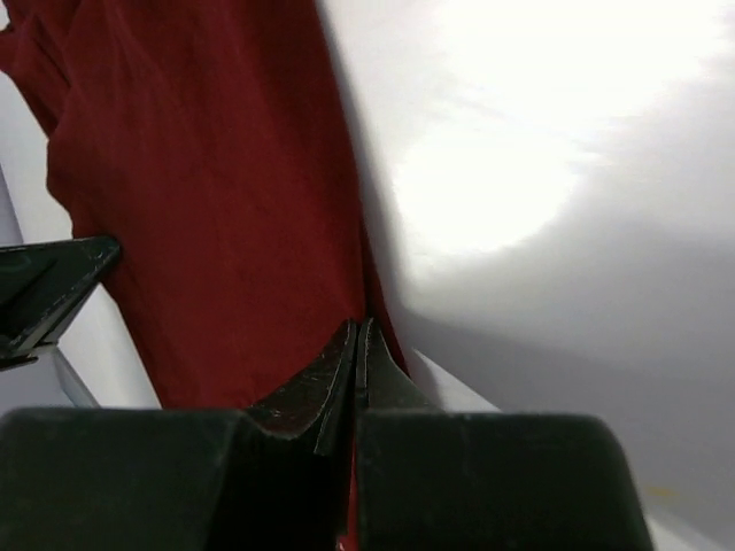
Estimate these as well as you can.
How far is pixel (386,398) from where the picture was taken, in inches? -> Roughly 3.3 inches from the viewpoint.
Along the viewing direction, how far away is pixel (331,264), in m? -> 0.151 metres or so.
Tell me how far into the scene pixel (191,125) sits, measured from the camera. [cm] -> I'd say 18.5 centimetres.
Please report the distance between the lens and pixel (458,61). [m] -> It's roughly 0.106 metres from the lens.
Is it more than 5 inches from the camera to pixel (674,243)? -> No.
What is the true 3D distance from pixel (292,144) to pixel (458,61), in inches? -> Looks like 2.4 inches.
